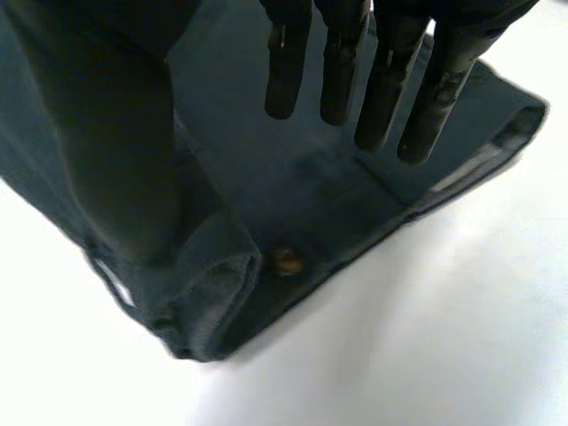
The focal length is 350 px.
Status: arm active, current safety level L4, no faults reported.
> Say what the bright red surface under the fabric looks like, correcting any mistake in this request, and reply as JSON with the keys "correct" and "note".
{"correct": false, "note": "The surface under the fabric is white, not bright red."}
> Range to point (353, 295), in mm?
About 208mm from the camera.
> What's the z-distance of the brass button at (284, 261) from the camera, in mm?
Maybe 216mm.
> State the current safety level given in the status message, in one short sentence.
The current safety level is L4.
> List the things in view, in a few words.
dark fabric item, round brownish button, black gripper fingers, white surface
> From where the camera sits, does point (376, 272) lie nearer than point (551, 193)? (yes/no)
yes
> Based on this photo, what's the distance between point (354, 264) and point (275, 378), in mm?
Roughly 81mm in a straight line.
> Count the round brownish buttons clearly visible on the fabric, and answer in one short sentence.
There is one round brownish button clearly visible.
